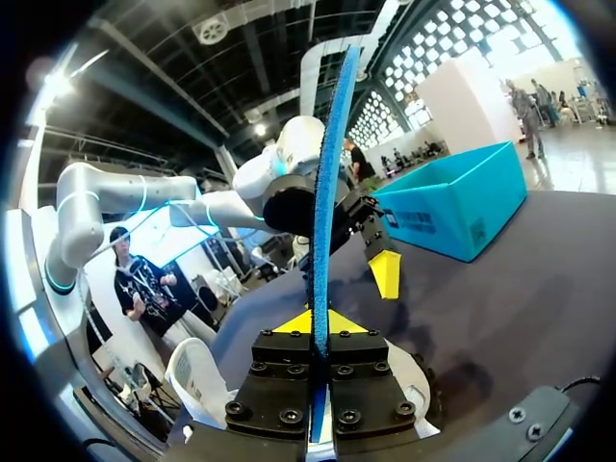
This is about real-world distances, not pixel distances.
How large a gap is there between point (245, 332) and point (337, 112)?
22.08 inches

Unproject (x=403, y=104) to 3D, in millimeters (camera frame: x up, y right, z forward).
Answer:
(4564, 2828, 5486)

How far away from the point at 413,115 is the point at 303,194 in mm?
7321

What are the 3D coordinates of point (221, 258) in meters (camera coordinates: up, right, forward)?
(-0.469, -2.168, 4.020)

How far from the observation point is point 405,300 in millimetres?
304

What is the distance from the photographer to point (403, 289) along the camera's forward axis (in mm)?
335

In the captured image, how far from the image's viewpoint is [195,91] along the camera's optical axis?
11.011ft

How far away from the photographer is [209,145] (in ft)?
16.811

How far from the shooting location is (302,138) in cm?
30.2

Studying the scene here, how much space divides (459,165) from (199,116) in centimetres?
627.1

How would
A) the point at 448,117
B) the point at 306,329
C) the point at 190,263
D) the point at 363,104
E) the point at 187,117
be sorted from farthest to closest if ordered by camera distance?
the point at 363,104 → the point at 448,117 → the point at 187,117 → the point at 190,263 → the point at 306,329

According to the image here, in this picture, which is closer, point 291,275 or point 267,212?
point 267,212

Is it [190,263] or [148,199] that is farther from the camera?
[190,263]

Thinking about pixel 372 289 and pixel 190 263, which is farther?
pixel 190 263

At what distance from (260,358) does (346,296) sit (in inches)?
14.33

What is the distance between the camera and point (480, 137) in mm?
3599

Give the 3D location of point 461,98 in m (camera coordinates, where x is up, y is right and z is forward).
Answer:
(3.626, 3.667, 3.416)

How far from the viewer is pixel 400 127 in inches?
236.99

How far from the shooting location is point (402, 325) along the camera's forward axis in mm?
256

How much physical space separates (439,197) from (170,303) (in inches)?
74.59

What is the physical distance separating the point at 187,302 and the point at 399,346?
3033 mm

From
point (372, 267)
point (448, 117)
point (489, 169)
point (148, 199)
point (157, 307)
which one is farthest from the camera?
point (448, 117)

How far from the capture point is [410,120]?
5664 millimetres
